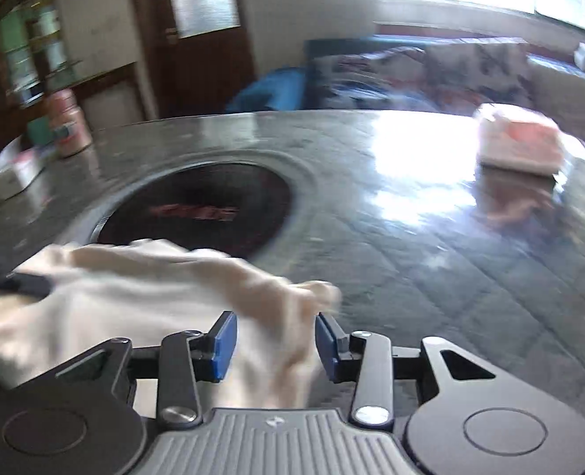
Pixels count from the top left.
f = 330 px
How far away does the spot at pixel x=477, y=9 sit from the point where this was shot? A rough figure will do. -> 1.7m
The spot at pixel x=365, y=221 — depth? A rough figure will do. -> 0.3m
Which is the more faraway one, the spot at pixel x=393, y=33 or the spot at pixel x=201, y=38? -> The spot at pixel x=201, y=38
